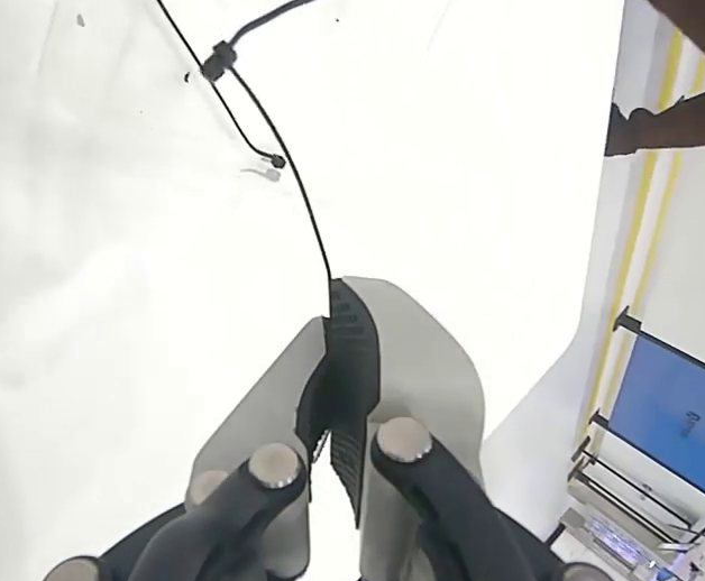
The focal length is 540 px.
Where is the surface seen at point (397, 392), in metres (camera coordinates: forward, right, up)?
(0.093, 0.007, -0.018)

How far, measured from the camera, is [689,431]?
11.505ft

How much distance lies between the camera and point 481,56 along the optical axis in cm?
26.7

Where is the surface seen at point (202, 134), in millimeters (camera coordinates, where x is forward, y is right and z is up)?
(188, -54, 54)

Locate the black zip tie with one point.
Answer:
(255,112)

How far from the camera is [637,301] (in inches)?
123.34

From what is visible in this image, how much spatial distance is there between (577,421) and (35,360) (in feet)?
13.193

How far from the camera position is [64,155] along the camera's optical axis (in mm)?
162

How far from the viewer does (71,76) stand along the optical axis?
152mm

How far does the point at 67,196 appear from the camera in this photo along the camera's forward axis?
0.553 ft

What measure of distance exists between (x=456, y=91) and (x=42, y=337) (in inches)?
8.37

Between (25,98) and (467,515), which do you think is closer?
(467,515)

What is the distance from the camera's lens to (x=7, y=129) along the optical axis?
14.8 centimetres

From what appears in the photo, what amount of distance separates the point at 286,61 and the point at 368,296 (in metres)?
0.126

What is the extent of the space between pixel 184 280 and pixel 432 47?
0.151m

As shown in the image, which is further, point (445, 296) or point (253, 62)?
point (445, 296)

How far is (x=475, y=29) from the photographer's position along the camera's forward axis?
255 millimetres

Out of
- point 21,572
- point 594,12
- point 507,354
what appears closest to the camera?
point 21,572
